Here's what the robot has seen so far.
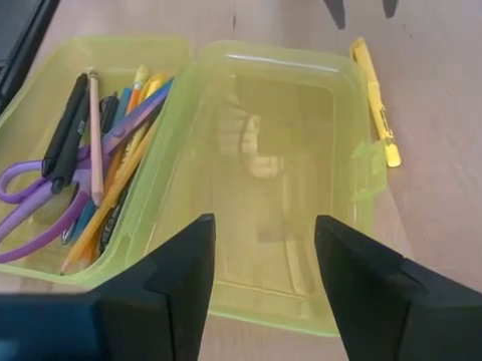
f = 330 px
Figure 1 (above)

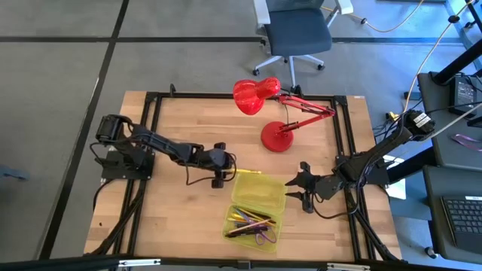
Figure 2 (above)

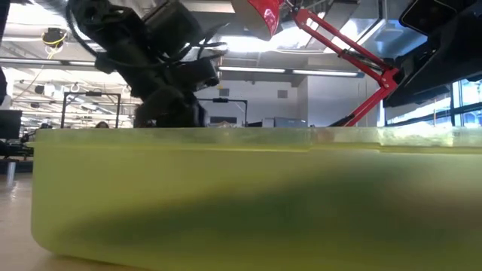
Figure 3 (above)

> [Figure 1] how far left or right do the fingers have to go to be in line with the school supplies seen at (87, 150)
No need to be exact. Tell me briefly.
Looks like 0.12 m to the left.
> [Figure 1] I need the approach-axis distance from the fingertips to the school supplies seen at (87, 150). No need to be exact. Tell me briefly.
Roughly 0.14 m ahead of the tips.
